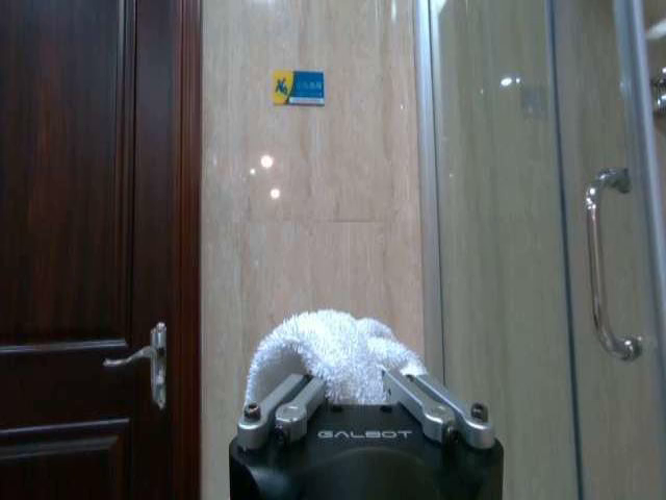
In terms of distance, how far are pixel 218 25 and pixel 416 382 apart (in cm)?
83.6

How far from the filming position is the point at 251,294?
2.471 feet

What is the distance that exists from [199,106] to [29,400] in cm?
63.5

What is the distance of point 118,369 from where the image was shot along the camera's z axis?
2.604 ft

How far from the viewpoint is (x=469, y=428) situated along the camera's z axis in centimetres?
12.5

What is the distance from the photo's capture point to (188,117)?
0.749m

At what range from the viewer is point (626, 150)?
1.269 ft

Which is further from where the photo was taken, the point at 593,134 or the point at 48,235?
the point at 48,235

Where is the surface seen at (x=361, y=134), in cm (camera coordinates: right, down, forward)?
(5.6, -21.5, 81.2)

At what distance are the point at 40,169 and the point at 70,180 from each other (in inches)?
2.73

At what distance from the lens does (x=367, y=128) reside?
0.815 metres

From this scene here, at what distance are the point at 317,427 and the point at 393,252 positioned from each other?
0.683 meters

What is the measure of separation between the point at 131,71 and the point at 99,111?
0.109 metres

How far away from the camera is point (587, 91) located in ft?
1.377

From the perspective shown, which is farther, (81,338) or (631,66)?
(81,338)

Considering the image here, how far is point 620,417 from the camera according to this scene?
377 millimetres

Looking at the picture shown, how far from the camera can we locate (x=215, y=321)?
2.427ft

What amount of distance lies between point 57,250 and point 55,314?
0.112m

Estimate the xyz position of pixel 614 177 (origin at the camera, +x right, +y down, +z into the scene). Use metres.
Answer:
(0.320, -0.067, 0.391)

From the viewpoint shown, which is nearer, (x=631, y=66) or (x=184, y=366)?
(x=631, y=66)

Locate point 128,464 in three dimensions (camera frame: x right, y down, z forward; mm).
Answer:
(-491, 368, 783)
